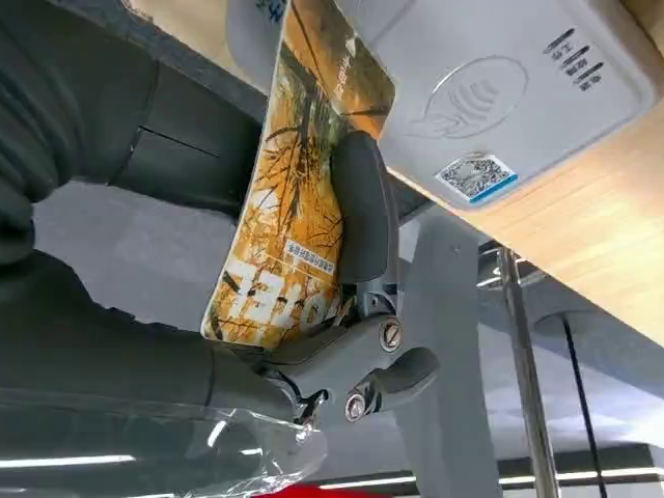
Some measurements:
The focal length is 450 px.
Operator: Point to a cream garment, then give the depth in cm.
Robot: I don't see any cream garment in this image.
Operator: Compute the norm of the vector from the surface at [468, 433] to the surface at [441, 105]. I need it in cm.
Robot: 117.6cm
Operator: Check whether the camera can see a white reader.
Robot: yes
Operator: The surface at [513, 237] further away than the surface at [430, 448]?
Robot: no
